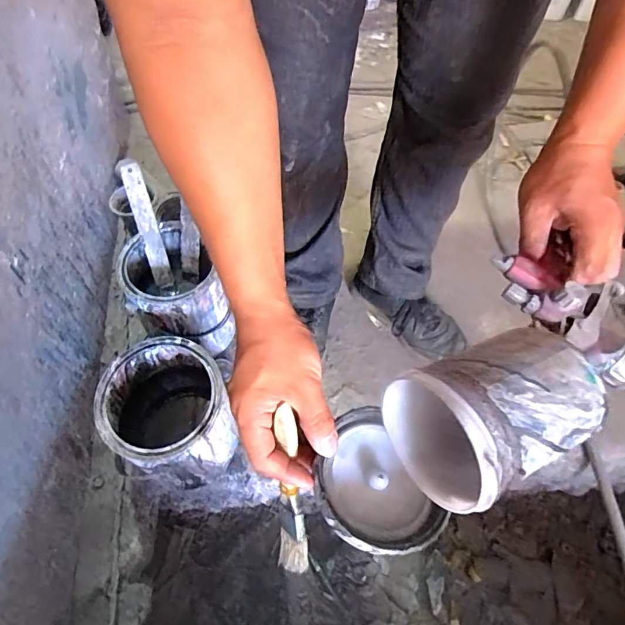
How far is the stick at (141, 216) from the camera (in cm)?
70.5
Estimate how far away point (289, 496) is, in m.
0.344
